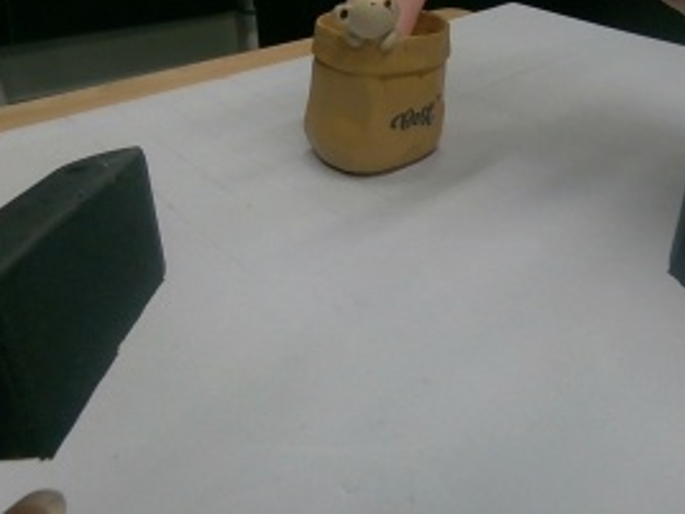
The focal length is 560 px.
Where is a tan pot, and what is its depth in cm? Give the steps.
Location: (374, 111)
Opposite edges: (310, 87), (442, 97)
Size in the image = sqrt((442 - 310)**2 + (97 - 87)**2) = 132 px
True size ~ 7.6 cm
Distance from the camera = focal length * true size / size in the image = 560 * 7.6 / 132 = 32.2 cm
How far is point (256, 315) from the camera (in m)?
0.223
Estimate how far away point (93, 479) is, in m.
0.163
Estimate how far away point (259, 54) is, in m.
0.525
